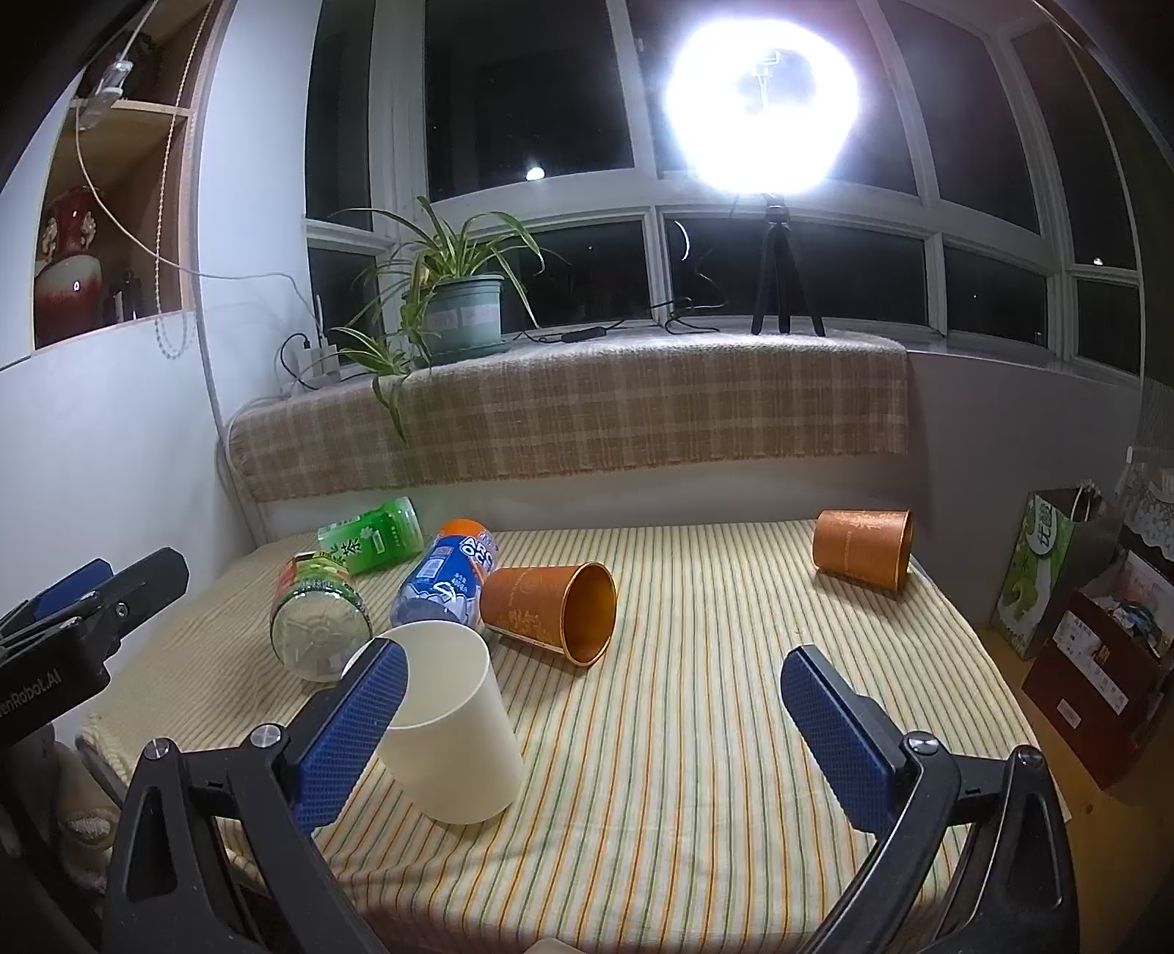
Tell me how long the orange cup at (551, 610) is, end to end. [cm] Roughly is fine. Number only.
10
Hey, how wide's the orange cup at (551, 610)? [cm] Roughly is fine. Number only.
6
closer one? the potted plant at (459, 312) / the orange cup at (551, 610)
orange cup
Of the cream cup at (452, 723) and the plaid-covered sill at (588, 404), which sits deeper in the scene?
plaid-covered sill
